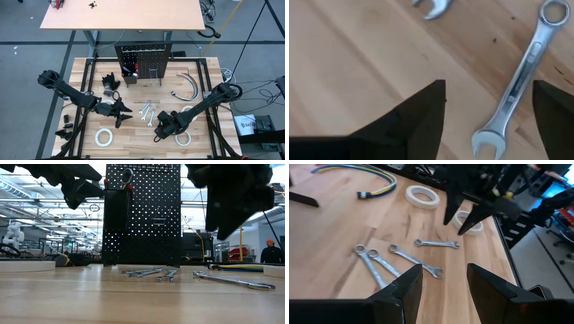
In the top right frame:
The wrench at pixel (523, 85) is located 64 mm from the end effector's fingertips.
